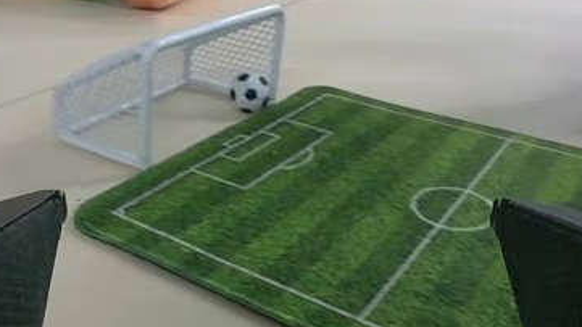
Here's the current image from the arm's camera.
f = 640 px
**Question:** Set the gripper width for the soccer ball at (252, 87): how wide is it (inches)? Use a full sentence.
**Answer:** For the soccer ball at (252, 87), the width is 0.8 inches.

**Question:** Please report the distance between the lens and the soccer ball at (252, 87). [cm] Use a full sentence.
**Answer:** The range from the camera to the soccer ball at (252, 87) is 33.1 centimetres.

